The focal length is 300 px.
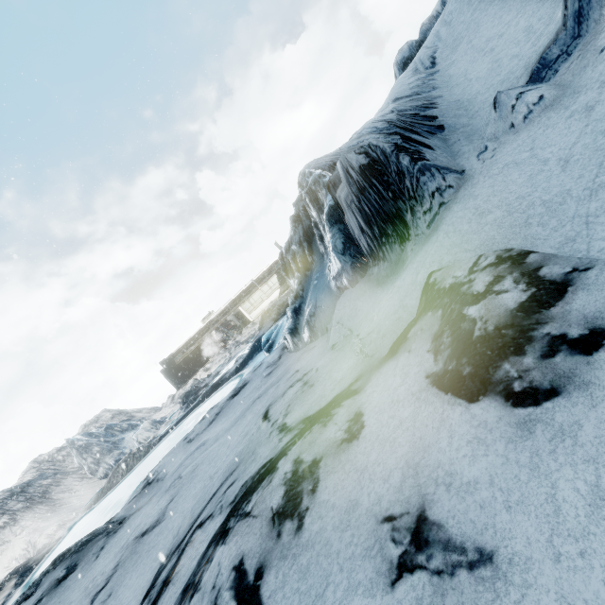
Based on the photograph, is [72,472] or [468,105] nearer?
[468,105]

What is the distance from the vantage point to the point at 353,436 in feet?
10.4

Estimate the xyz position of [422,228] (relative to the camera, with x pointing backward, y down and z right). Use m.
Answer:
(-5.80, -1.42, 2.29)

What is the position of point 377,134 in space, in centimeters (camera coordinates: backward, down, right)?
(-632, -351, 157)

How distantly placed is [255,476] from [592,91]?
626 centimetres

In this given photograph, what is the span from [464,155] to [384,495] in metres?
5.53

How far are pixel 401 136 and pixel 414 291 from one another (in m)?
3.30

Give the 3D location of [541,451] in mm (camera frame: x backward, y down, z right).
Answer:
(-1819, 895, 1436)

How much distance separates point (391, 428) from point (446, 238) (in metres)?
3.19

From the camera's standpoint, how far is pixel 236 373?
18.7 m

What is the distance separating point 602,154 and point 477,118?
3.32 meters

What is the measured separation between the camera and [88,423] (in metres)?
34.6

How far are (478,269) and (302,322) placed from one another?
722 cm

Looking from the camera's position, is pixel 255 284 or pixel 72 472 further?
pixel 255 284

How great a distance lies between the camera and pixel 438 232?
512cm

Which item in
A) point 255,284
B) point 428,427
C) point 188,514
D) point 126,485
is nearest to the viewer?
point 428,427

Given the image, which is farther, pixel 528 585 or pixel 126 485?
pixel 126 485

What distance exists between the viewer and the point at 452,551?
5.64 feet

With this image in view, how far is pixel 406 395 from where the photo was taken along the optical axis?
310 centimetres

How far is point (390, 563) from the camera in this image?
1.86 m

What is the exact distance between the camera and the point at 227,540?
3.07 meters

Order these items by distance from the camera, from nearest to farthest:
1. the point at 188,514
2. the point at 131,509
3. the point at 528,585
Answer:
the point at 528,585, the point at 188,514, the point at 131,509

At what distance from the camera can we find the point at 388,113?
7121 millimetres
